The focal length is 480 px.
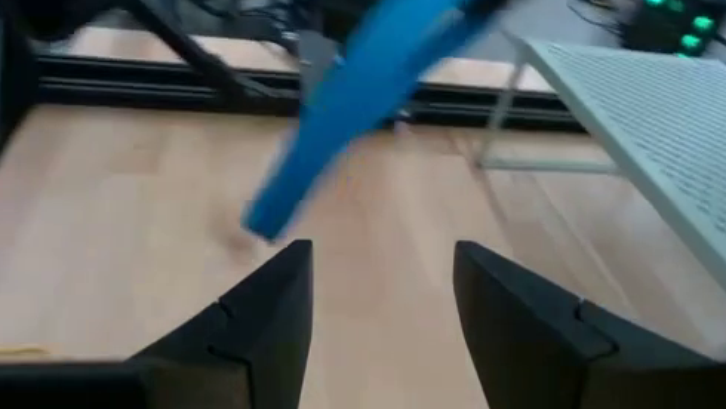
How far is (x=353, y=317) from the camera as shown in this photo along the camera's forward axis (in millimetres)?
377

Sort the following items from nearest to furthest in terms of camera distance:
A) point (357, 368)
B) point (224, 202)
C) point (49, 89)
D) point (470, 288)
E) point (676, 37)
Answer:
point (470, 288) < point (357, 368) < point (224, 202) < point (49, 89) < point (676, 37)

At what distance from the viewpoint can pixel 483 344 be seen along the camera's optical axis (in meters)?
0.09

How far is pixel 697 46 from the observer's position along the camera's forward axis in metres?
3.08

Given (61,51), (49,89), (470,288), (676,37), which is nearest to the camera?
(470,288)

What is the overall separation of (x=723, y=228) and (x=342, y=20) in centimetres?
36.9

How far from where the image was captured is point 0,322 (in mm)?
320

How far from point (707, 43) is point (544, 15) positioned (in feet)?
3.45

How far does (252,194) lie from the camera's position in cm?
45.5

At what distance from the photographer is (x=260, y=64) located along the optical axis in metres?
0.63

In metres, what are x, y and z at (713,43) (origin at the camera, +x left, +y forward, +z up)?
(-2.345, 3.237, 1.078)

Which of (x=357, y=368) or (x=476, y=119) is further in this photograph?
(x=476, y=119)

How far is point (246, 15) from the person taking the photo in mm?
2304

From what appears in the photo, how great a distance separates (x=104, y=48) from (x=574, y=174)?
0.60 meters

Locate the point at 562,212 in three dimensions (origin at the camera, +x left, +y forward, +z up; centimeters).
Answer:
(-21.3, 52.4, -0.8)

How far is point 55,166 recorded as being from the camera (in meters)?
0.43

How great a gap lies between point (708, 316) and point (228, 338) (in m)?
0.52

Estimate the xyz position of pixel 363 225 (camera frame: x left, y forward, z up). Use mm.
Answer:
(0, 453, -20)

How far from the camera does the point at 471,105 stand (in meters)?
0.63

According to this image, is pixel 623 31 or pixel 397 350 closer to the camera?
pixel 397 350

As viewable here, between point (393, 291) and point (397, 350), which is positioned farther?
point (393, 291)

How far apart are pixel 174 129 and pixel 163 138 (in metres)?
0.02

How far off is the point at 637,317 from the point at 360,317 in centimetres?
24.9
